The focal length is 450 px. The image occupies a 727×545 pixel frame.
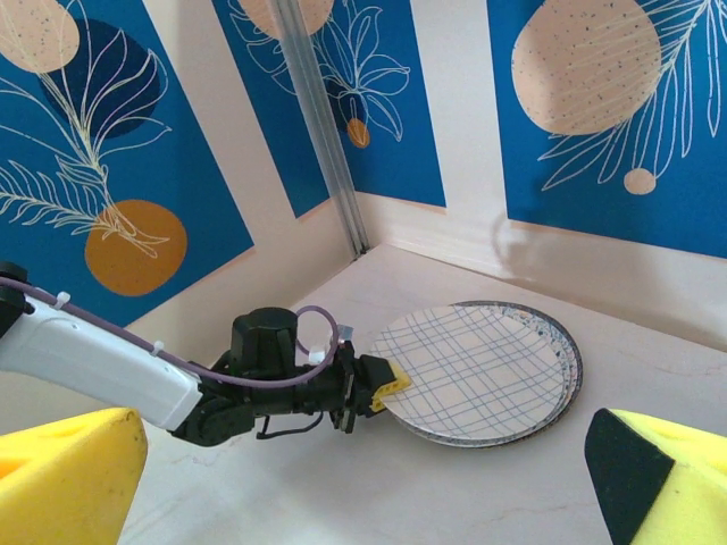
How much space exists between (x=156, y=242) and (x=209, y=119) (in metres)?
0.231

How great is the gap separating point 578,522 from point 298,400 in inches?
12.51

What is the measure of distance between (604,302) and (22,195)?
0.860 metres

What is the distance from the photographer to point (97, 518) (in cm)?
8.0

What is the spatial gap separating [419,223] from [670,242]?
17.08 inches

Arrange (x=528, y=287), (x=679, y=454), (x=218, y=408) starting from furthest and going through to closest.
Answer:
(x=528, y=287) → (x=218, y=408) → (x=679, y=454)

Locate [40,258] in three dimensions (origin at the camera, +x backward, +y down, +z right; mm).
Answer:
(-650, -21, -472)

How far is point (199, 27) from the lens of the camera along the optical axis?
0.721m

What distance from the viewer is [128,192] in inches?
27.97

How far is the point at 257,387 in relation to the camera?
1.551 ft

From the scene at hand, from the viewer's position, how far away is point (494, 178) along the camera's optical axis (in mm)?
699

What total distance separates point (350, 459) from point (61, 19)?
2.324ft

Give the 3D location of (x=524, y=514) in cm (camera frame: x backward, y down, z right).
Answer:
(-46.9, 25.7, 17.3)

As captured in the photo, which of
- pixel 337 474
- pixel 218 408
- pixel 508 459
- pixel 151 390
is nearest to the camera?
pixel 151 390

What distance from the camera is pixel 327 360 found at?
52.0 centimetres

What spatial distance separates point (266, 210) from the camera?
2.918 feet

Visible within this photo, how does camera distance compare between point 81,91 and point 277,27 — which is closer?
point 81,91

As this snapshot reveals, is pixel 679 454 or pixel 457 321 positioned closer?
pixel 679 454

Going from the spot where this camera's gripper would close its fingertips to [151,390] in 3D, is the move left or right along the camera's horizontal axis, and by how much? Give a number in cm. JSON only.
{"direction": "left", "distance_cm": 19.4}

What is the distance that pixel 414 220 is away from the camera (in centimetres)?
89.8

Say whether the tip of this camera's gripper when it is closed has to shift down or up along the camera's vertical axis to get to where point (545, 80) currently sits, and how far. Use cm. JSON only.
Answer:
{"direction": "up", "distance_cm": 27.6}

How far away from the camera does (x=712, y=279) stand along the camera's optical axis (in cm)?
54.4

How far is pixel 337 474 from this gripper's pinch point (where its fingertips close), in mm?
524

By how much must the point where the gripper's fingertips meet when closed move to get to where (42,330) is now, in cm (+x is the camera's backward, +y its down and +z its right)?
(-25.0, 1.2, -24.9)

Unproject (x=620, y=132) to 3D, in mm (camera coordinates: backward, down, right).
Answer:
(-529, -168, 311)

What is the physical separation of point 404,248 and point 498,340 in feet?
1.203

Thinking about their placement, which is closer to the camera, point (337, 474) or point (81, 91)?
point (337, 474)
